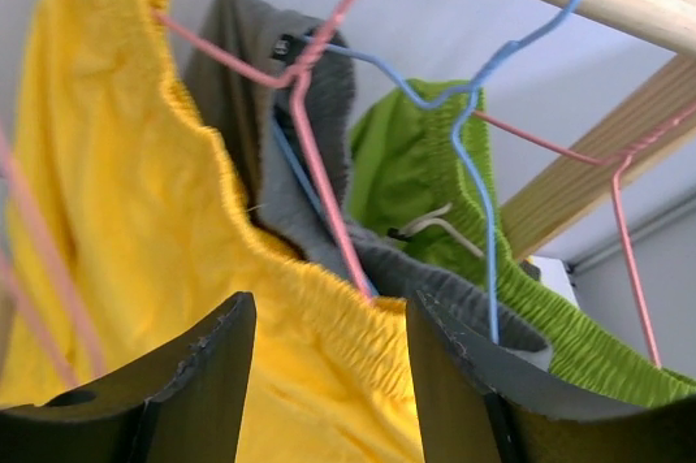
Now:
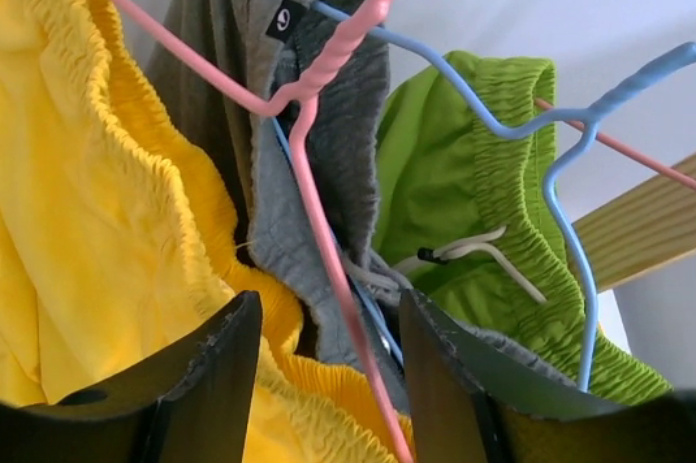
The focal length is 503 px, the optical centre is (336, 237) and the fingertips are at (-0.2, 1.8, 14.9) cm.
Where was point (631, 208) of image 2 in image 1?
[543, 184]
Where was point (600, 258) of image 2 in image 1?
[527, 224]
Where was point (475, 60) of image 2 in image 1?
[424, 84]
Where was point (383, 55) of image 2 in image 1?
[351, 72]
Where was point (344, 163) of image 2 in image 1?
[326, 149]
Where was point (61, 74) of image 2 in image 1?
[130, 86]
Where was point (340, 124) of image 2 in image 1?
[322, 124]
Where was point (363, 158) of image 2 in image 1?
[339, 143]
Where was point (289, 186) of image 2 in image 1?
[286, 171]
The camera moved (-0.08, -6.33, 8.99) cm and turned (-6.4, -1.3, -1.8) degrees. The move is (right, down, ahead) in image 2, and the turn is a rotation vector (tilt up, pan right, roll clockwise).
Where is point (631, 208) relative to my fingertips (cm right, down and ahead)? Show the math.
Match in image 1: (543, 184)
Lens distortion: small
Without the rotation = (543, 184) rotated by (6.4, 1.3, 1.8) degrees = (563, 132)
Disparity in y = 132 - 208 = -76 px
Pixels from centre = 132 - 237 = -105 px
Depth = (focal length * move down - pixels from centre * move ahead) / disparity = (503 * (-6.33) - (-105) * 8.99) / (-76) = (-3183.99 - (-943.95)) / (-76) = -2240.04 / (-76) = 29.5 cm
Right of the camera: about 17.6 cm
Down from the camera: about -1.7 cm
From the fingertips = (right, down, depth) - fingertips = (17.6, -1.7, 29.5) - (-0.2, 1.8, 14.9) = (17.8, -3.5, 14.6) cm
Between the fingers? no
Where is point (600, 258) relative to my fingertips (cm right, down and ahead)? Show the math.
Match in image 1: (527, 224)
Lens distortion: small
Without the rotation = (527, 224) rotated by (6.4, 1.3, 1.8) degrees = (543, 173)
Disparity in y = 173 - 258 = -85 px
Pixels from centre = 173 - 237 = -64 px
Depth = (focal length * move down - pixels from centre * move ahead) / disparity = (503 * (-6.33) - (-64) * 8.99) / (-85) = (-3183.99 - (-575.36)) / (-85) = -2608.63 / (-85) = 30.7 cm
Right of the camera: about 16.4 cm
Down from the camera: about 1.3 cm
From the fingertips = (right, down, depth) - fingertips = (16.4, 1.3, 30.7) - (-0.2, 1.8, 14.9) = (16.6, -0.5, 15.8) cm
Between the fingers? no
